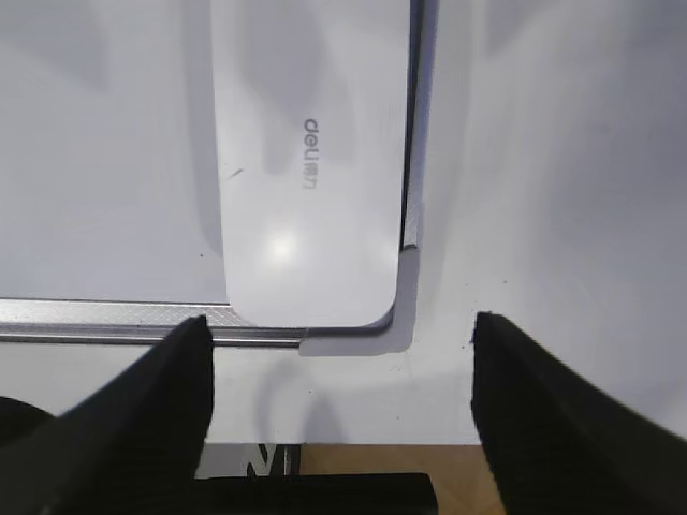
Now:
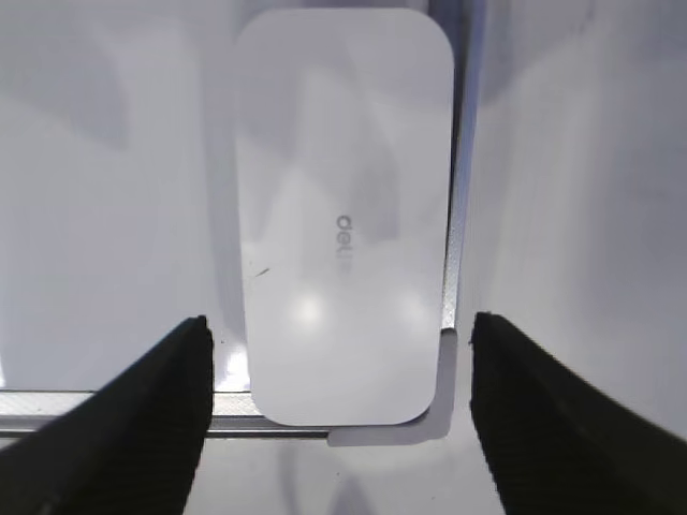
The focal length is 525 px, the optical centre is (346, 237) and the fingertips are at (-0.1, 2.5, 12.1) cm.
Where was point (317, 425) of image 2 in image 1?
[288, 327]
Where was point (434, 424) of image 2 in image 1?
[396, 336]
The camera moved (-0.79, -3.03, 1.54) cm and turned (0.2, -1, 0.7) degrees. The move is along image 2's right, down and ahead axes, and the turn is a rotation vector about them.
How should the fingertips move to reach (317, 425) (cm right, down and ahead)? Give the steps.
In image 1: (288, 327)
Lens distortion: small
With the camera's turn undone = (288, 327) rotated by (-0.2, 1, -0.7) degrees = (298, 329)
Shift in y = 329 − 425 = -96 px
Pixels from centre = 329 − 237 = 92 px
Depth = (focal length × move down − pixels from centre × move ahead) / shift = (525 × (-3.03) − 92 × 1.54) / (-96) = (-1590.75 − 141.68) / (-96) = -1732.43 / (-96) = 18.0 cm
Right of the camera = (x − centre x) × depth / focal length = (317 − 346) × 18.0 / 525 = -1.0 cm
Down from the camera = (y − centre y) × depth / focal length = (425 − 237) × 18.0 / 525 = 6.4 cm
From the fingertips = (right, down, depth) − fingertips = (-1.0, 6.4, 18.0) − (-0.1, 2.5, 12.1) = (-0.9, 3.9, 5.9) cm
Between the fingers? no
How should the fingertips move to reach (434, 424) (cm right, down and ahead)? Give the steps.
In image 1: (396, 336)
Lens distortion: small
With the camera's turn undone = (396, 336) rotated by (-0.2, 1, -0.7) degrees = (407, 337)
Shift in y = 337 − 424 = -87 px
Pixels from centre = 337 − 237 = 100 px
Depth = (focal length × move down − pixels from centre × move ahead) / shift = (525 × (-3.03) − 100 × 1.54) / (-87) = (-1590.75 − 154) / (-87) = -1744.75 / (-87) = 20.1 cm
Right of the camera = (x − centre x) × depth / focal length = (434 − 346) × 20.1 / 525 = 3.4 cm
Down from the camera = (y − centre y) × depth / focal length = (424 − 237) × 20.1 / 525 = 7.2 cm
From the fingertips = (right, down, depth) − fingertips = (3.4, 7.2, 20.1) − (-0.1, 2.5, 12.1) = (3.5, 4.7, 8.0) cm
Between the fingers? no
